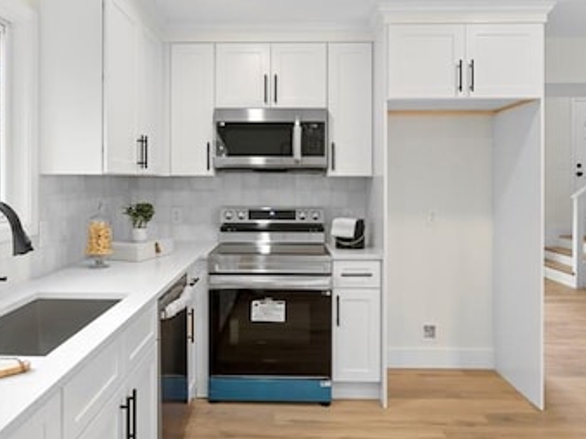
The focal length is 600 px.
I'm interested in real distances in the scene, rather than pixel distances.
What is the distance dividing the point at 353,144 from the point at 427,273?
3.81 feet

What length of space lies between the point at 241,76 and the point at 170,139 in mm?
637

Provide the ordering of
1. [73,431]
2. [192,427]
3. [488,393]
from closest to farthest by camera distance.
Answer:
[73,431], [192,427], [488,393]

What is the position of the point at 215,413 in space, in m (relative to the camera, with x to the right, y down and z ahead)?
(-0.45, 1.13, 3.50)

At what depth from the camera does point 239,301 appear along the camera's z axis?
3.60m

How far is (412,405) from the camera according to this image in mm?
3711

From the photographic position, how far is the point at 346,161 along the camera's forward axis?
4026mm

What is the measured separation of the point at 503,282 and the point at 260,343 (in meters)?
1.76

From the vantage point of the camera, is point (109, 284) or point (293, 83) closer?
point (109, 284)

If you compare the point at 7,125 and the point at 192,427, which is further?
the point at 192,427

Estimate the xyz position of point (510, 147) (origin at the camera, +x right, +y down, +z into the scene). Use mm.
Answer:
(1433, -476, 4028)

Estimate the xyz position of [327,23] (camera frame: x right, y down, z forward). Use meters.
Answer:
(0.22, -1.29, 3.94)

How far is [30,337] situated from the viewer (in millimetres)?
2248

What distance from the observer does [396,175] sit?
4438 mm

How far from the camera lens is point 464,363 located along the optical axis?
4437 mm

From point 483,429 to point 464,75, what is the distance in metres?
2.02

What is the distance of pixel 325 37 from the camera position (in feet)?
13.0

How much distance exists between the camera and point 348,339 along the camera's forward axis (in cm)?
375

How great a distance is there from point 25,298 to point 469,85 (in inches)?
107

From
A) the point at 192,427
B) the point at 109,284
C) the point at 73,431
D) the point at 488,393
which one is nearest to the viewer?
the point at 73,431

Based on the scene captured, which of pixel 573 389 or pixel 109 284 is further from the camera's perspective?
pixel 573 389

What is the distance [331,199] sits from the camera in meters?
4.38

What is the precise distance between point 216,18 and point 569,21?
7.51ft
